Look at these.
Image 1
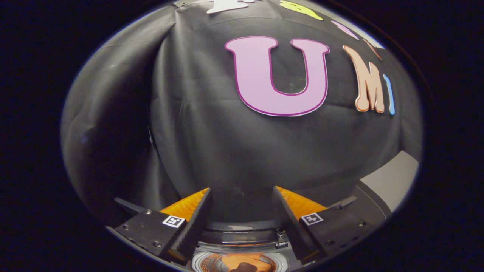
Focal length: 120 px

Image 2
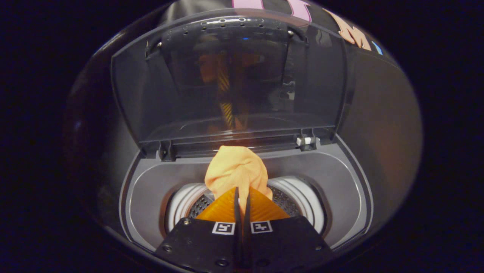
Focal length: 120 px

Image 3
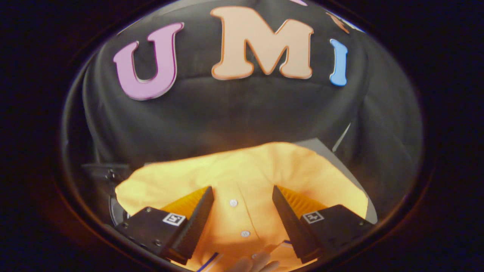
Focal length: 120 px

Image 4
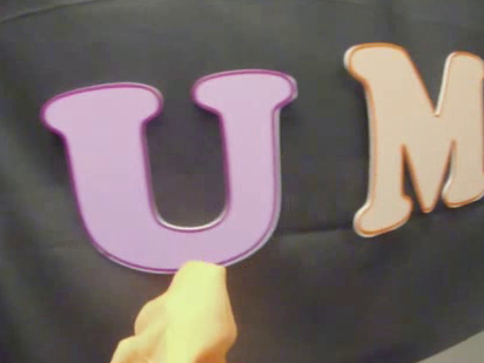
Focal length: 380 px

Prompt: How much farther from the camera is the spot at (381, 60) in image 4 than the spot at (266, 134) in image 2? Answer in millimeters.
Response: 339 millimeters

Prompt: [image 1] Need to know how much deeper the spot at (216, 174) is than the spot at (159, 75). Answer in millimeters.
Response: Approximately 162 millimeters

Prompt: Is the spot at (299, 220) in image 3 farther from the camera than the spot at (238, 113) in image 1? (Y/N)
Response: N

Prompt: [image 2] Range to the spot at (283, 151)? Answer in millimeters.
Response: Approximately 176 millimeters

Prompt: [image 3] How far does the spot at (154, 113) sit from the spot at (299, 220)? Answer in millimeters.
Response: Approximately 483 millimeters

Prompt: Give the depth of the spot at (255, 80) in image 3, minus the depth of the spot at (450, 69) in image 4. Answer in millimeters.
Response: -230 millimeters

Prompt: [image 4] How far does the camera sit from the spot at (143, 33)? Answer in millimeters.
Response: Approximately 447 millimeters

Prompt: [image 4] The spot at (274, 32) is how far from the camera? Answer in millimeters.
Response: Approximately 480 millimeters

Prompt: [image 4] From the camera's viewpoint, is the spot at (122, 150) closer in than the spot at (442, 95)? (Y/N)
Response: Y

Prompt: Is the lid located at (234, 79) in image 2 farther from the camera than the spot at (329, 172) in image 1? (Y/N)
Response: N

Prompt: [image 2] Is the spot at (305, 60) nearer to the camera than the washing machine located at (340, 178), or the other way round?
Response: The spot at (305, 60)

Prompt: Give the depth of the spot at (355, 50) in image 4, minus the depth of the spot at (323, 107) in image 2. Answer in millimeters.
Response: 357 millimeters

